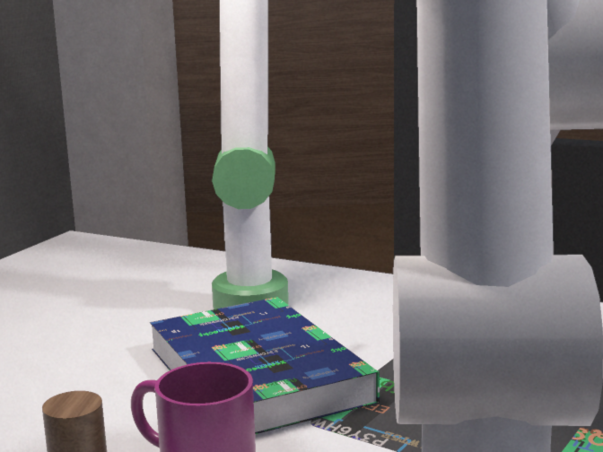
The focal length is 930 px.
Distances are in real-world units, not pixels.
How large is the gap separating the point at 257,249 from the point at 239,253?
0.070ft

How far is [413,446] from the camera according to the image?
0.768 metres

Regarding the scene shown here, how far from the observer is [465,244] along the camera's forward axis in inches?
20.52

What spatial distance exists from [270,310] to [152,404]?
182 mm

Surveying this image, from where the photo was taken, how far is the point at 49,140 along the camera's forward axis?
1.336 meters

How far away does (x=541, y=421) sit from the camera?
0.525 m

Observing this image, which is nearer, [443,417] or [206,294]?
[443,417]

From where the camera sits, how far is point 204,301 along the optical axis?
1097mm

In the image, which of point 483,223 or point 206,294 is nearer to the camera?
point 483,223

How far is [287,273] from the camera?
1.188 metres

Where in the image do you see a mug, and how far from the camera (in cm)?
[199, 420], 67.2 cm

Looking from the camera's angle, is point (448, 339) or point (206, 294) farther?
point (206, 294)

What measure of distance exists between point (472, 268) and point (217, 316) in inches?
19.32

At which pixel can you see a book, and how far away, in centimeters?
(275, 360), 86.1 centimeters

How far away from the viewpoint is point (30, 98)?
1.291 meters

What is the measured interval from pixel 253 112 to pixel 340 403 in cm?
33.3

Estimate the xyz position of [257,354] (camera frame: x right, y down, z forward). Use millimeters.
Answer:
(-42, 121, 873)

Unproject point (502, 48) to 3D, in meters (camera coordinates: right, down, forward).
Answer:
(0.112, -0.099, 0.524)

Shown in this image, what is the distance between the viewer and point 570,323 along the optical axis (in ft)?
1.646
